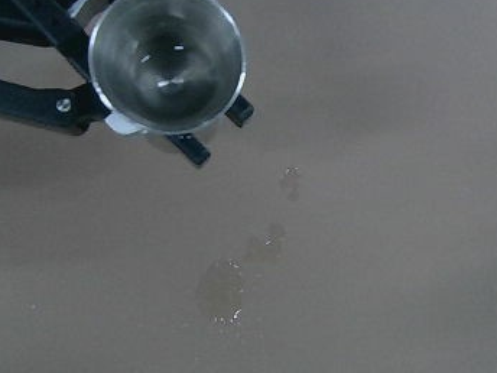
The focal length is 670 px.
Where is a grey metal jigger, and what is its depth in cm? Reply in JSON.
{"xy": [168, 64], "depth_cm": 23.6}
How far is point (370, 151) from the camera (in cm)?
46.4
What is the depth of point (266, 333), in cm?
41.1
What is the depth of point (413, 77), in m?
0.490
